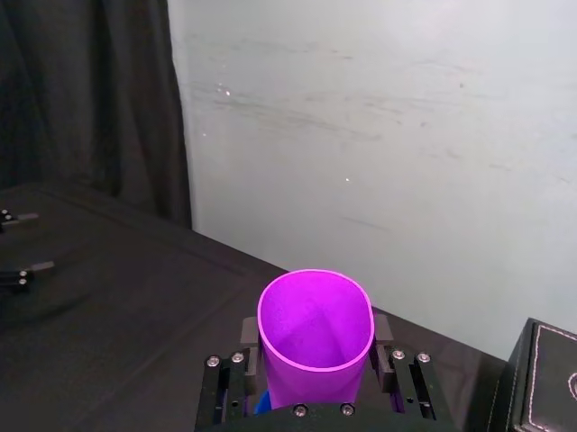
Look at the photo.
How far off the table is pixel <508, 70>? Its height is 27.6 cm.
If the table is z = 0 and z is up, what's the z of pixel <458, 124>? It's 18.7 cm up.
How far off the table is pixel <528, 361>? It's 9.5 cm up.
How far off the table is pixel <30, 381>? It's 0.0 cm up.
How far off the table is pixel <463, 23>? It's 33.6 cm up.
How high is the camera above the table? The camera is at 31.4 cm.
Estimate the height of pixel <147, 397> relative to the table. Its height is 0.0 cm.
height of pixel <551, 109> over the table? Its height is 22.9 cm.
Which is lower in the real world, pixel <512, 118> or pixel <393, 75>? It's pixel <512, 118>.
